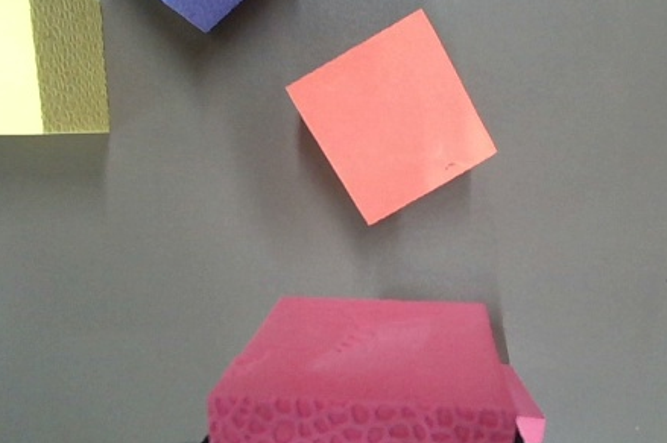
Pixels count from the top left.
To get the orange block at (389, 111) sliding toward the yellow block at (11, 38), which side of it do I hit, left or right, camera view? right
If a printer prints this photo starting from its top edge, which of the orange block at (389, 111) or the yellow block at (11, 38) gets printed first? the yellow block
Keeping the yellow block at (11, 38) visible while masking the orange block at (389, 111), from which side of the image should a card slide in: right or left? right
